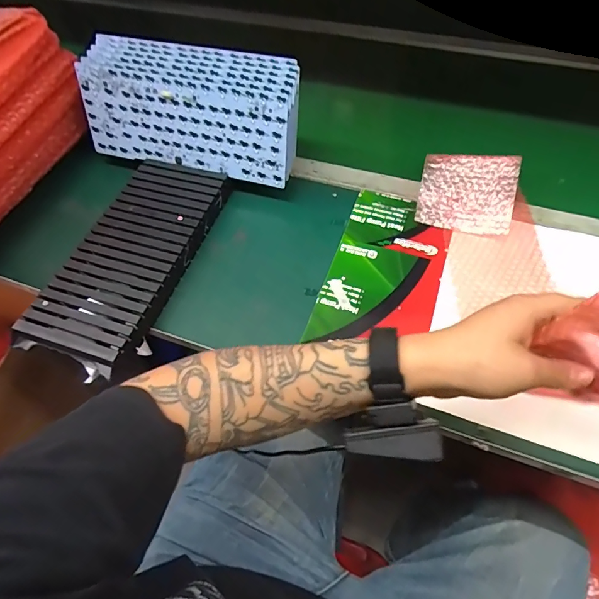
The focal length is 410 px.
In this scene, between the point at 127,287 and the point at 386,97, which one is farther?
the point at 386,97

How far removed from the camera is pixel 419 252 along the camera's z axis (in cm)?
53.0

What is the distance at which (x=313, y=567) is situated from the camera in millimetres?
459

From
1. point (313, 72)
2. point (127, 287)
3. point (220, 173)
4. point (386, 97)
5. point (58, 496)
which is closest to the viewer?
point (58, 496)

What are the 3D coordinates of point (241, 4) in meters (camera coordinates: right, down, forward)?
(-0.186, -0.944, 1.301)

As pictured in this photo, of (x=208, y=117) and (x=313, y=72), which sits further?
(x=313, y=72)

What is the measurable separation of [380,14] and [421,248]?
1382 millimetres

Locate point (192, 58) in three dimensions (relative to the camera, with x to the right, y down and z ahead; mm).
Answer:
(-148, -333, 563)

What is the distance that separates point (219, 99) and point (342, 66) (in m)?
1.01

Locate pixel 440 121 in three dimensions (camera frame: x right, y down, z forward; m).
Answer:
(0.550, -0.695, 1.592)

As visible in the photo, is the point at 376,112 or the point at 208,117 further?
the point at 376,112

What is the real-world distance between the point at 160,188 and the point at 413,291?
38.3 centimetres

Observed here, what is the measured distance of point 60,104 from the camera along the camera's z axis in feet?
1.96

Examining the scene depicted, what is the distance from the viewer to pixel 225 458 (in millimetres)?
529

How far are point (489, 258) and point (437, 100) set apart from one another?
1255 millimetres

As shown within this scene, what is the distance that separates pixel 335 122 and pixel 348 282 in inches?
49.40

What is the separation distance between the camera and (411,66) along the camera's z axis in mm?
1428

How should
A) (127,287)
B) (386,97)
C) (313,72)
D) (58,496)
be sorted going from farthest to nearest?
(386,97), (313,72), (127,287), (58,496)

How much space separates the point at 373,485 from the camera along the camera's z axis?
3.136 ft

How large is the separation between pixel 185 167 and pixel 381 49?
1.10 metres

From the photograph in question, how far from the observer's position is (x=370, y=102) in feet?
5.01

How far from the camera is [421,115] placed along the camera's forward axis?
1578 mm

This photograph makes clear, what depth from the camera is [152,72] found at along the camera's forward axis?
1.822 feet
